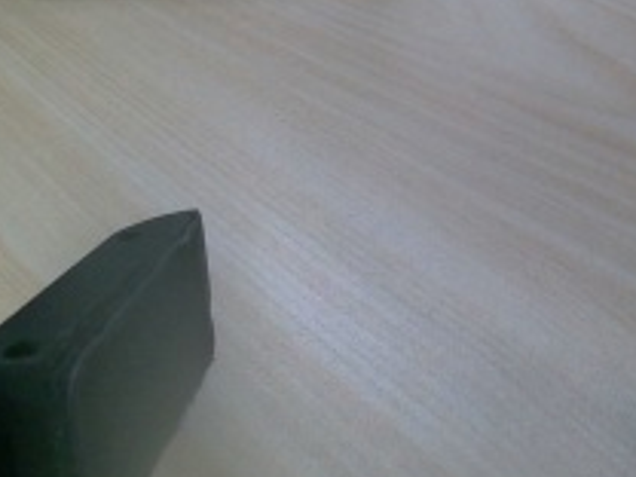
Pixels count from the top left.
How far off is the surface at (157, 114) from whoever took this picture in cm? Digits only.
19.9
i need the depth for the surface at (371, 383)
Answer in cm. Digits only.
14.1
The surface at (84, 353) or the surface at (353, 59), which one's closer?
surface at (84, 353)
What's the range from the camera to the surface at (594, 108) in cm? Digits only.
16.4
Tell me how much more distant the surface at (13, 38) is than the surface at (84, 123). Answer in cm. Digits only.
3.1
